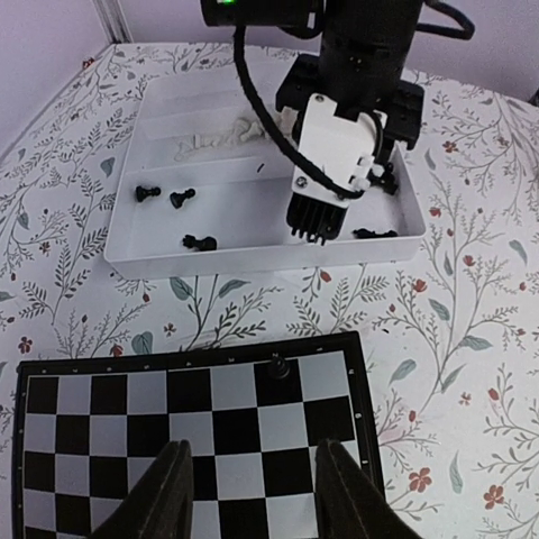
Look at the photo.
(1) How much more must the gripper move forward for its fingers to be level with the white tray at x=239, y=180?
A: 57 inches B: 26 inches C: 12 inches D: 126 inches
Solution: C
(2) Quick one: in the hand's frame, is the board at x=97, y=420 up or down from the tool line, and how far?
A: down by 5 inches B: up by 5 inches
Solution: A
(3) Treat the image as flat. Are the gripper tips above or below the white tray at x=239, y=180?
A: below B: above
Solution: A
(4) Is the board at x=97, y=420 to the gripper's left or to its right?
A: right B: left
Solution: B
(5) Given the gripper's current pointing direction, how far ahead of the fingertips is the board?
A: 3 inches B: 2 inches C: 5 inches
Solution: C
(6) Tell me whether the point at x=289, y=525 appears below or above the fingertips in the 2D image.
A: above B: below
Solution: B
